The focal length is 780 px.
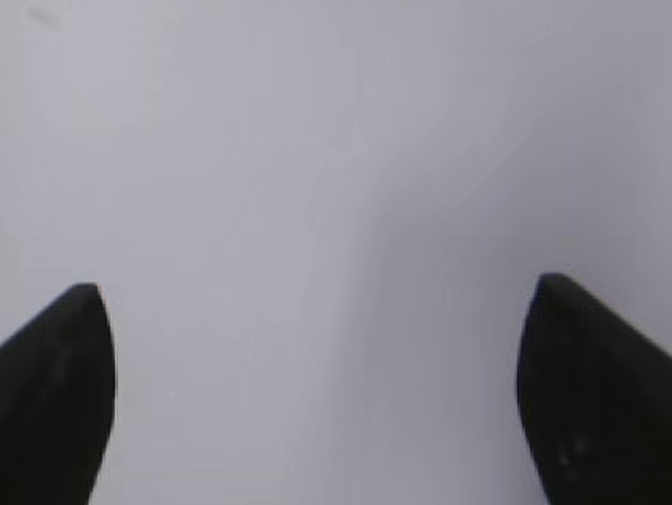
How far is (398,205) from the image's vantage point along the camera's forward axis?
0.357 meters

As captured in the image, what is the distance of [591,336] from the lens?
0.335 ft

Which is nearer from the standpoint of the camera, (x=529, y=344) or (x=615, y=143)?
(x=529, y=344)

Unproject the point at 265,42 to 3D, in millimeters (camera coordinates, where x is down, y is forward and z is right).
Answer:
(-93, 339, -31)

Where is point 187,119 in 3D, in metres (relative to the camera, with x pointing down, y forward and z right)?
(-0.059, 0.345, -0.066)

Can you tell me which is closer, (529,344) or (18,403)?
(18,403)

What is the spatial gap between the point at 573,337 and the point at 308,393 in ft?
0.917

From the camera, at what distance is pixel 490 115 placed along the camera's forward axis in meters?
0.351

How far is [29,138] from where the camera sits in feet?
1.126

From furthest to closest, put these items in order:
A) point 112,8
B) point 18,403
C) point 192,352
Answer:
point 192,352 > point 112,8 > point 18,403

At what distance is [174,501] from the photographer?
383 millimetres

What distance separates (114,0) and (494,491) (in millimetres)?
287

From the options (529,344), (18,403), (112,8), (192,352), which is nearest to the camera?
(18,403)

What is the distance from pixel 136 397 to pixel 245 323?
0.061m

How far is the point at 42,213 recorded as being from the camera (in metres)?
0.351

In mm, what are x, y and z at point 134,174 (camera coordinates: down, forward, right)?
(-35, 349, -90)

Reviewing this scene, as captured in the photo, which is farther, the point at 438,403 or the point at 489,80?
the point at 438,403

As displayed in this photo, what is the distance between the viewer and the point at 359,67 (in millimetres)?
343

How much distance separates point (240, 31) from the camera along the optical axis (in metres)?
0.338

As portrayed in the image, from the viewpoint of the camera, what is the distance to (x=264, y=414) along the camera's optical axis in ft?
1.232

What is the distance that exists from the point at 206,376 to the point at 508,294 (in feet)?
0.476

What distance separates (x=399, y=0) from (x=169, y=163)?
0.125m

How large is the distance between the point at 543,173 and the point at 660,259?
69mm
